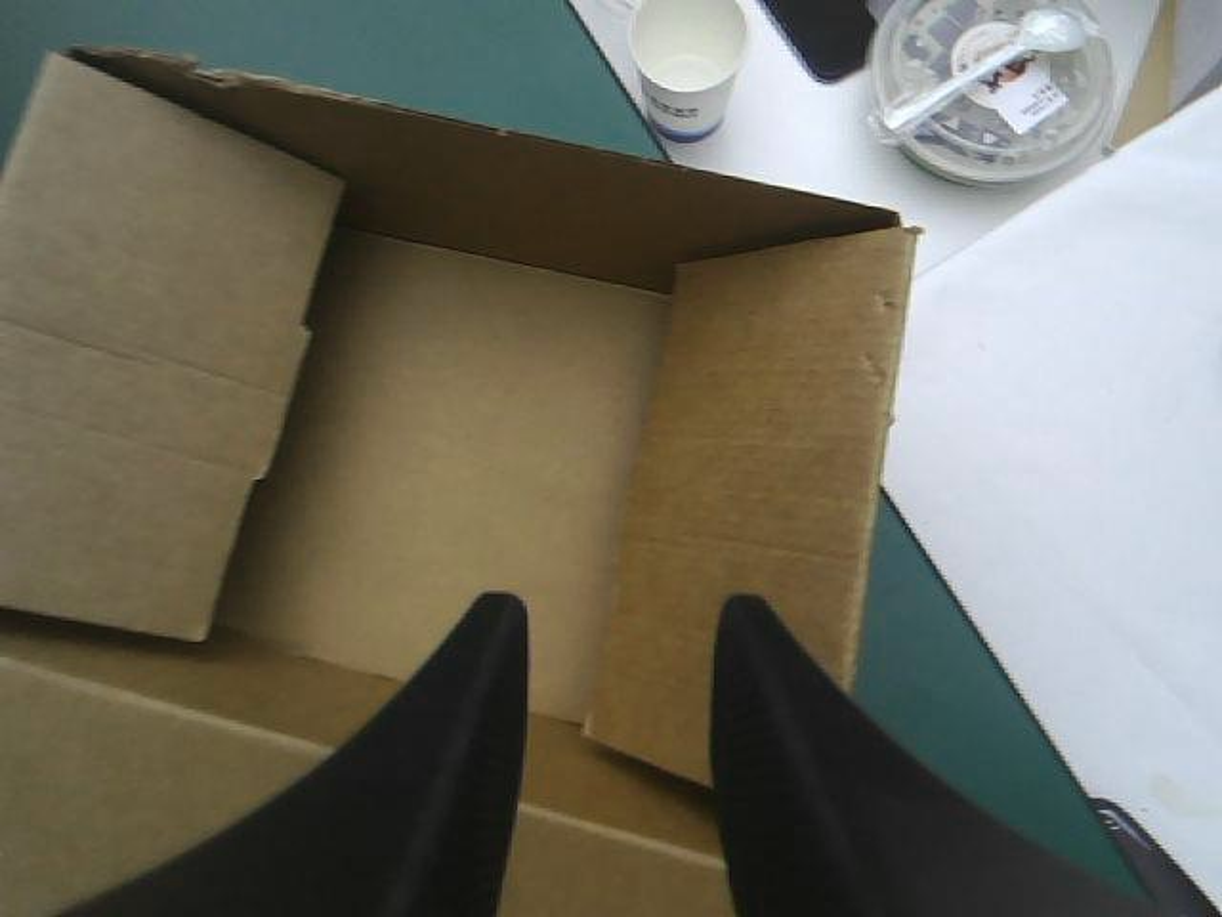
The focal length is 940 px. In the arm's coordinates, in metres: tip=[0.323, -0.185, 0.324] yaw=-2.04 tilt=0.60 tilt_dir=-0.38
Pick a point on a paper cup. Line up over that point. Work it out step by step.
Paper cup: pixel (690, 56)
Going straight down, the gripper lands at: (645, 649)
Error right in the image ≈ 0.018 m
Error up in the image ≈ 0.305 m
Image right, in the arm's axes = (cos(yaw), sin(yaw)) = (cos(-2.04), sin(-2.04)) = (-0.452, -0.892)
Image up, in the arm's axes = (-sin(yaw), cos(yaw)) = (0.892, -0.452)
Move = error right * image right + error up * image up = 0.018 * (-0.452, -0.892) + 0.305 * (0.892, -0.452) = (0.264, -0.154) m
Goal = tip + move = (0.323, -0.185) + (0.264, -0.154) = (0.587, -0.339) m
Distance to move = sqrt(0.264^2 + (-0.154)^2) = 0.306 m
Lined up before moving (within 0.02 m)? 0.306 >= 0.02, so no
